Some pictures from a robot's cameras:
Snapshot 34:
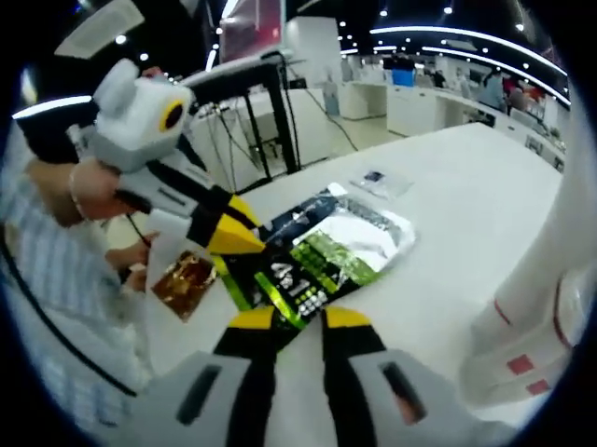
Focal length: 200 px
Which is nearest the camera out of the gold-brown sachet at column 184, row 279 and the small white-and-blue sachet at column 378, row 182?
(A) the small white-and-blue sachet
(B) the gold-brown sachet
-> B
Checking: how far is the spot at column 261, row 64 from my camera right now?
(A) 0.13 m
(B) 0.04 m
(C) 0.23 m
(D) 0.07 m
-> C
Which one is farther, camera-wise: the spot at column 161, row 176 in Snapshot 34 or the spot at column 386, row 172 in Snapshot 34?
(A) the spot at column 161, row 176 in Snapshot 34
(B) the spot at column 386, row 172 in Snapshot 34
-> B
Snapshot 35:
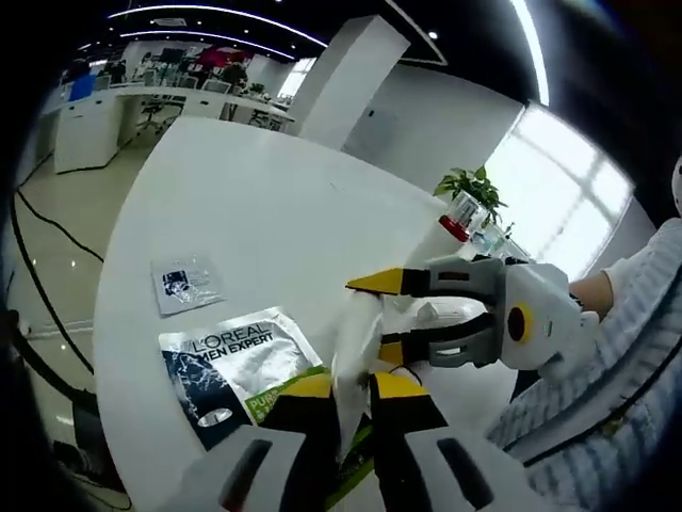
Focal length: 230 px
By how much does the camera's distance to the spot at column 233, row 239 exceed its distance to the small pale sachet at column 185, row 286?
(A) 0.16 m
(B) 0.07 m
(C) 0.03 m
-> B
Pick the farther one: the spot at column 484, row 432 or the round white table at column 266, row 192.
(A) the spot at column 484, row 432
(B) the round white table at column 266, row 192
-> B
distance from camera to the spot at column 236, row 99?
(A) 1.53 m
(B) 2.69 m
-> A
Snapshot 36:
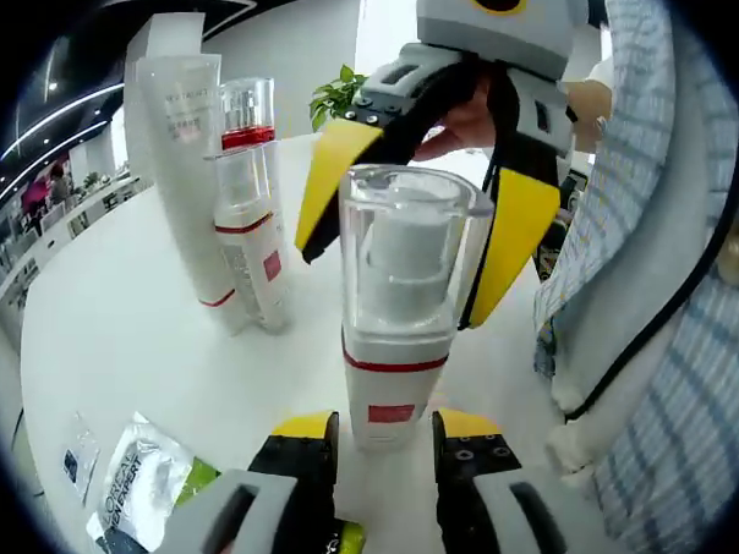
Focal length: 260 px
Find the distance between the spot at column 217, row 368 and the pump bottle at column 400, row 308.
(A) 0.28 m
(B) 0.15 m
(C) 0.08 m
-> B
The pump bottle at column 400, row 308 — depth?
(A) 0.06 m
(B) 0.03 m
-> A
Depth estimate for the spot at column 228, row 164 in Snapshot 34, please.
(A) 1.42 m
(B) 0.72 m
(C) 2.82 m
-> A
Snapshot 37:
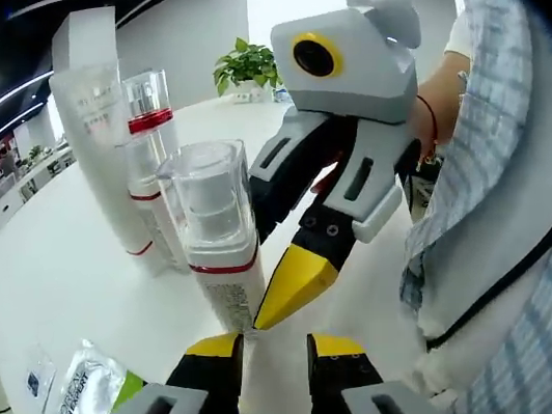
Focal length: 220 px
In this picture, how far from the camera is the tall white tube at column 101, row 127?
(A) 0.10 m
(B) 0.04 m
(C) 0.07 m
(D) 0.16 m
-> A
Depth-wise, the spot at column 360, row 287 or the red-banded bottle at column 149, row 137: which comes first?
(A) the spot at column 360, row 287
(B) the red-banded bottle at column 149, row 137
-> B
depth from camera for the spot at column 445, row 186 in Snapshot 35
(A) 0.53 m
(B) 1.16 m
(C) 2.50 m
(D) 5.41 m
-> B
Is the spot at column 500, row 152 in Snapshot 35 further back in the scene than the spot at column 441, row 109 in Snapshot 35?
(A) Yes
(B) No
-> B
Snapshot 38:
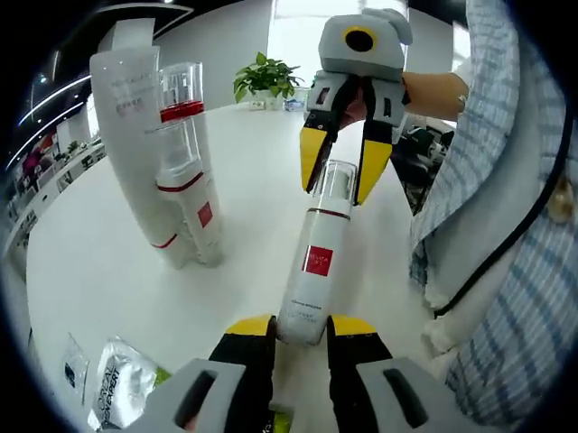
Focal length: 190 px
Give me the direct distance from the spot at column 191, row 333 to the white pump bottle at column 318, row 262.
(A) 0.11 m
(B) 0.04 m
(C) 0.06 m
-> A
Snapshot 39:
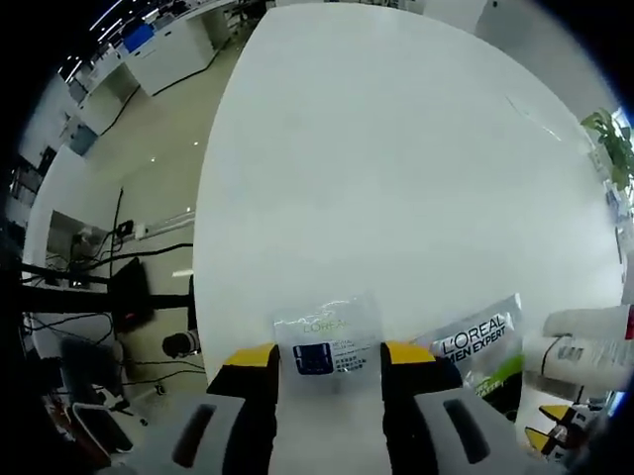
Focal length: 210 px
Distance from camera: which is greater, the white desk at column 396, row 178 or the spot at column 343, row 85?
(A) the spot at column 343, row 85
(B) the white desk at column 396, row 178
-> A
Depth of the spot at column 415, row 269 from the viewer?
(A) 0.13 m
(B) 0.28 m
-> A
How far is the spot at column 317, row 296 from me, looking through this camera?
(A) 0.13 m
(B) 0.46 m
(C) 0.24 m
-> A
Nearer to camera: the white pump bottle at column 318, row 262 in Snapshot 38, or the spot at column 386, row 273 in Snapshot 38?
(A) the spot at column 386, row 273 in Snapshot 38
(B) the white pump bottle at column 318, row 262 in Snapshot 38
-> B
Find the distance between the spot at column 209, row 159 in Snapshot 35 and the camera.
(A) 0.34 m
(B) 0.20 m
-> A
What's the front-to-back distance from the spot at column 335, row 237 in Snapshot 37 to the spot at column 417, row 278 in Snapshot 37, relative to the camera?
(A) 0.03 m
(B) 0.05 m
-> B
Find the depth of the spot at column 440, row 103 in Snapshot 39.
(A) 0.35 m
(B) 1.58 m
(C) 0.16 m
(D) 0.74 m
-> C
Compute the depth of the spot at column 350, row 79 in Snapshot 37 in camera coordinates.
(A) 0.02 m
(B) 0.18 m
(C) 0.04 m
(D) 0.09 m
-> D
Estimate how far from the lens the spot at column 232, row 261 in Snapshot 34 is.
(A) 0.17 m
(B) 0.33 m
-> A
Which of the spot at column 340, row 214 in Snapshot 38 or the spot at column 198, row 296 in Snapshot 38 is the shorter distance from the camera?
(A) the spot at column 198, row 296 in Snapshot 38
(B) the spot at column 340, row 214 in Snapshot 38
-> B
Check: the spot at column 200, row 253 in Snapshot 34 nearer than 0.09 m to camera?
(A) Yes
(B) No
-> B
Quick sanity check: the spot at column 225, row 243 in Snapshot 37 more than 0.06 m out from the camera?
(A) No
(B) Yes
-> B
